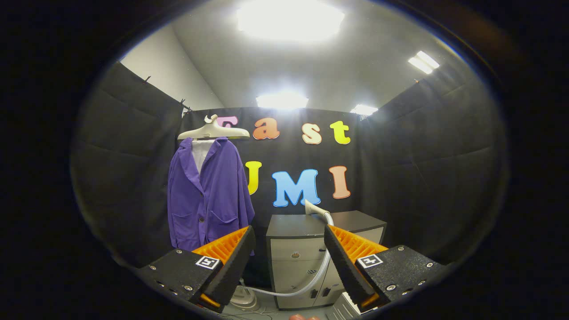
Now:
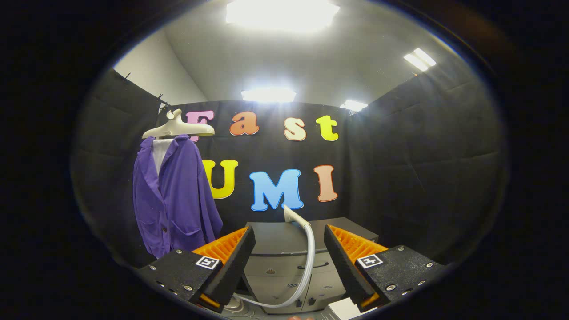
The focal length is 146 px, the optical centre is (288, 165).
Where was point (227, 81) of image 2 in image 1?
[242, 87]
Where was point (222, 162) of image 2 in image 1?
[247, 163]
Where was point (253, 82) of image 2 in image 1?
[269, 88]
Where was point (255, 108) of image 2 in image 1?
[274, 115]
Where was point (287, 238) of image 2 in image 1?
[308, 227]
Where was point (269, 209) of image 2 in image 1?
[289, 205]
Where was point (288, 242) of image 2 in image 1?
[309, 230]
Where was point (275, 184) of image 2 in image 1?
[295, 182]
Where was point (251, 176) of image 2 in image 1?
[274, 175]
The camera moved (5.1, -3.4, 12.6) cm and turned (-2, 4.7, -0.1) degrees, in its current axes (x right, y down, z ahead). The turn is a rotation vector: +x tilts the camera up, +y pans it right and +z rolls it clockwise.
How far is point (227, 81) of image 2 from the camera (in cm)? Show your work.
Match in image 1: (242, 87)
Lens distortion: too large to triangulate
Estimated depth ≈ 227.9 cm
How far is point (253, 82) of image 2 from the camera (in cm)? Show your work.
Match in image 1: (269, 88)
Lens distortion: too large to triangulate
Estimated depth ≈ 246.0 cm
